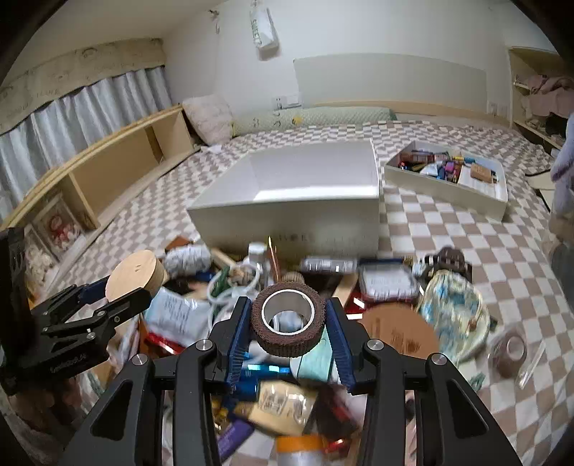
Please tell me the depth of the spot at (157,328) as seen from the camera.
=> It's roughly 0.247 m from the lens.
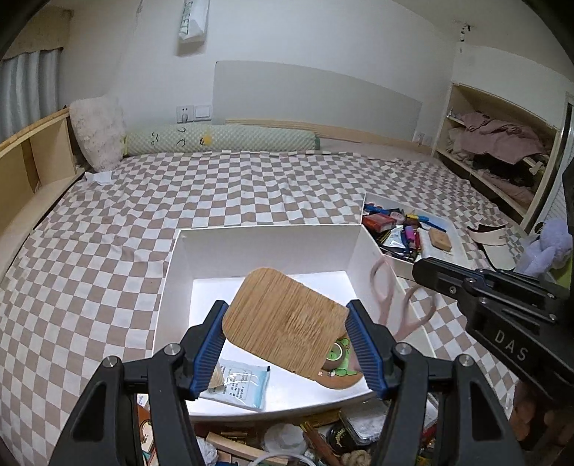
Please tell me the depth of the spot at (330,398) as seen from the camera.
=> It's roughly 0.250 m from the lens.
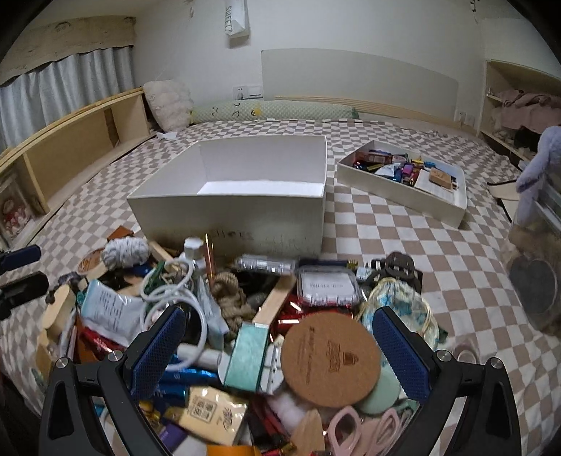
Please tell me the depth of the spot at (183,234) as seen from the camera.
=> It's roughly 0.314 m from the lens.
